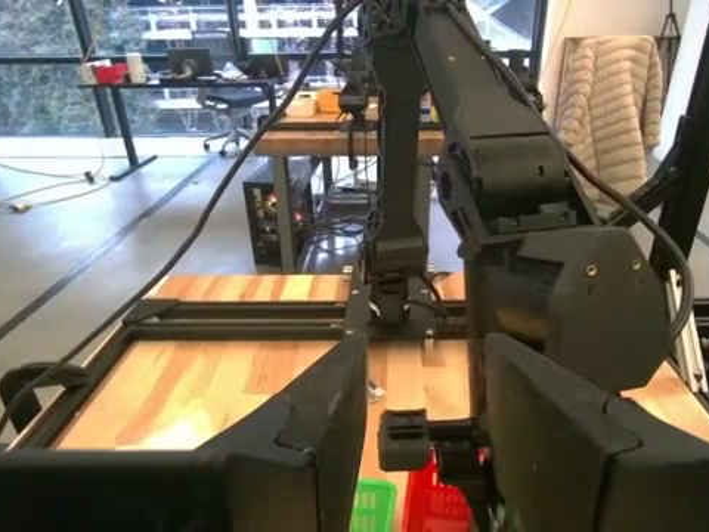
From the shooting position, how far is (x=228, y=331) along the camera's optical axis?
2.250 ft

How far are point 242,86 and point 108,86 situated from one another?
107.9cm

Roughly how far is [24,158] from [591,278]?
5.707 meters

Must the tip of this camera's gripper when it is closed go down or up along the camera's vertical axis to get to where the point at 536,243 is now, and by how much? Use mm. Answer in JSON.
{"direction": "up", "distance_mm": 32}

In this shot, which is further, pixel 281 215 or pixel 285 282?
pixel 281 215

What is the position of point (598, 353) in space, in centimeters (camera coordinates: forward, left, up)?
(20.7, -11.0, -4.0)

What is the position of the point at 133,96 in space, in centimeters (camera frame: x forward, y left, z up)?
(458.9, 203.7, 157.0)

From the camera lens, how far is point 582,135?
270.5 cm

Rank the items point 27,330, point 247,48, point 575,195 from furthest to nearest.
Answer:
point 247,48
point 27,330
point 575,195

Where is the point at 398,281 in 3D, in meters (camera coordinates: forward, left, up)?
(0.643, -0.060, -0.021)

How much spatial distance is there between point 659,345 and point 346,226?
256.2 cm

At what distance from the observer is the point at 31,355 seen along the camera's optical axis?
2.159 m

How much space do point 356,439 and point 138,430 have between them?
0.534 meters

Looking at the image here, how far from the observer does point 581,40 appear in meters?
2.694

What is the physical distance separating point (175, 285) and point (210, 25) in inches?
162.05

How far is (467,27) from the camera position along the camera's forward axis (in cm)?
34.9

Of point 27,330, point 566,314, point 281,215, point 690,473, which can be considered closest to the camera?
point 690,473

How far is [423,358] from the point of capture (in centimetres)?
62.4

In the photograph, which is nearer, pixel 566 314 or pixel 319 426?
pixel 319 426

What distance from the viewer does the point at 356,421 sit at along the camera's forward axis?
0.277 feet

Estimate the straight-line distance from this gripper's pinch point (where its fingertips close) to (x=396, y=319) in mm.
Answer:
552

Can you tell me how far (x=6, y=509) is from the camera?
3.6 centimetres

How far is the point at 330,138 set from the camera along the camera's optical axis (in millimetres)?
1820

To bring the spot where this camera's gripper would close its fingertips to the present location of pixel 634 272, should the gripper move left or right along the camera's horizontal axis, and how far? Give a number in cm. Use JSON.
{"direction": "right", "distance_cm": 11.0}

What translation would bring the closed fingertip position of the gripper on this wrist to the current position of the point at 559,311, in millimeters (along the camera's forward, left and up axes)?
(96, -72, 0)

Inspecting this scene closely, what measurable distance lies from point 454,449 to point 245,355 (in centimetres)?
40.6

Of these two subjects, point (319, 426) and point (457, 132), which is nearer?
point (319, 426)
